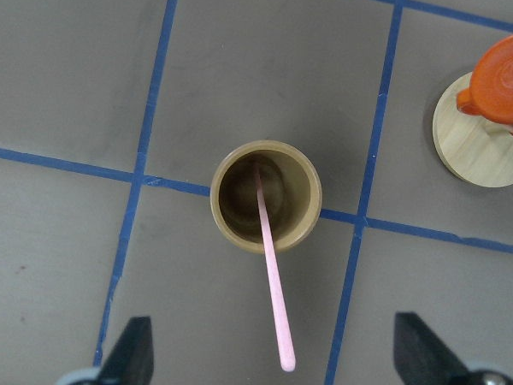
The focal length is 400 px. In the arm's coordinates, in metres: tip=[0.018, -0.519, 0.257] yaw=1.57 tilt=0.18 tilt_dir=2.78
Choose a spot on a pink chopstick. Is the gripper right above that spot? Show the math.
Pink chopstick: pixel (285, 348)
Where the gripper would land: (238, 249)
Offset right in the picture ~ 0.014 m
Offset up in the picture ~ -0.029 m
Picture right, in the arm's axes = (cos(yaw), sin(yaw)) = (cos(1.57), sin(1.57)) = (0.001, 1.000)
Picture up, in the arm's axes = (-sin(yaw), cos(yaw)) = (-1.000, 0.001)
Move = offset right * picture right + offset up * picture up = 0.014 * (0.001, 1.000) + (-0.029) * (-1.000, 0.001) = (0.029, 0.014) m
Target = tip + move = (0.018, -0.519) + (0.029, 0.014) = (0.047, -0.505) m
Distance to move = sqrt(0.029**2 + 0.014**2) = 0.032 m
Lined up (within 0.02 m)? 0.032 >= 0.02, so no
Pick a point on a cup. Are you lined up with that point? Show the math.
Cup: pixel (291, 184)
Where the gripper would land: (238, 249)
Offset right in the picture ~ 0.047 m
Offset up in the picture ~ 0.064 m
Picture right, in the arm's axes = (cos(yaw), sin(yaw)) = (cos(1.57), sin(1.57)) = (0.001, 1.000)
Picture up, in the arm's axes = (-sin(yaw), cos(yaw)) = (-1.000, 0.001)
Move = offset right * picture right + offset up * picture up = 0.047 * (0.001, 1.000) + 0.064 * (-1.000, 0.001) = (-0.064, 0.047) m
Target = tip + move = (0.018, -0.519) + (-0.064, 0.047) = (-0.046, -0.472) m
Distance to move = sqrt((-0.064)**2 + 0.047**2) = 0.079 m
Lined up (within 0.02 m)? 0.079 >= 0.02, so no
